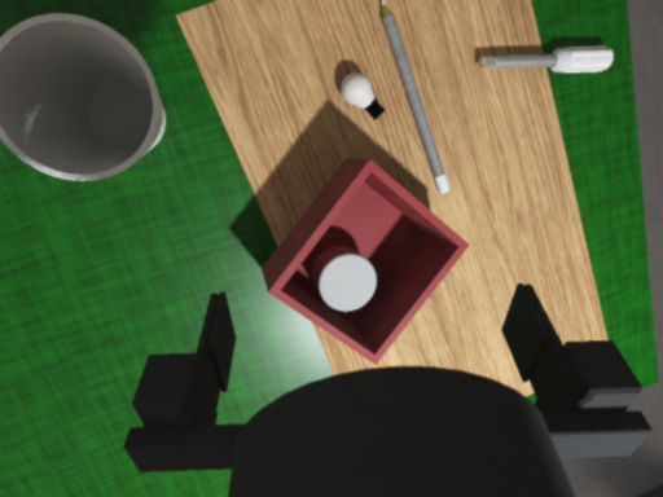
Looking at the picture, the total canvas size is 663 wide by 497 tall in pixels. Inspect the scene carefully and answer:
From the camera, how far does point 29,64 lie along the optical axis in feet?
0.704

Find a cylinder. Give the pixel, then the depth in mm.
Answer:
[343,277], 327 mm

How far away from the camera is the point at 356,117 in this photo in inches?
13.34

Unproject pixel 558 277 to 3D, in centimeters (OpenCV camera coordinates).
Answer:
(20.9, 2.7, 41.0)

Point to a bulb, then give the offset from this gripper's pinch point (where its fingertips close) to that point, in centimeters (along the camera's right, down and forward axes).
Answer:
[361,95], offset (0.8, -13.0, 16.1)

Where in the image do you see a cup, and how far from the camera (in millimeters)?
(77,97), 275 millimeters

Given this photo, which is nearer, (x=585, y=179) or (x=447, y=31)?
(x=447, y=31)

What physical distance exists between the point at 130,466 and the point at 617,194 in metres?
0.480

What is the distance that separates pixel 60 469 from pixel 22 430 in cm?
4.3

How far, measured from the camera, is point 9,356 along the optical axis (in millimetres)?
321

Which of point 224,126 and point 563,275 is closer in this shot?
point 224,126

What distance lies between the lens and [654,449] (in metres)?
1.426

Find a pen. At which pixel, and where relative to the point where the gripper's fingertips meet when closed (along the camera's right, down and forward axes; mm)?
(413, 99), offset (49, -135, 182)

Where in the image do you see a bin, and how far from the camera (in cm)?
(377, 238), 36.0 cm

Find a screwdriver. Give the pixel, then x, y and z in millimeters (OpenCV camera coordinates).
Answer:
(554, 60), at (175, -148, 350)

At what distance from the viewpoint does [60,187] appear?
305 millimetres

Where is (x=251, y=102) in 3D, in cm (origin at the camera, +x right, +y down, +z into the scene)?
(-5.7, -10.4, 32.0)

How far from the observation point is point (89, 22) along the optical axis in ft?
0.647

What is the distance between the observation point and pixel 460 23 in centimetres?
34.1

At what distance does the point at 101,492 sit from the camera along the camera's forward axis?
14.07 inches

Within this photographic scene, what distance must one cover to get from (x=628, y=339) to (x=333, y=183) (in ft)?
1.138

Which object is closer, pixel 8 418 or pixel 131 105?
pixel 131 105

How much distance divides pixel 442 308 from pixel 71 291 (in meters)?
0.292
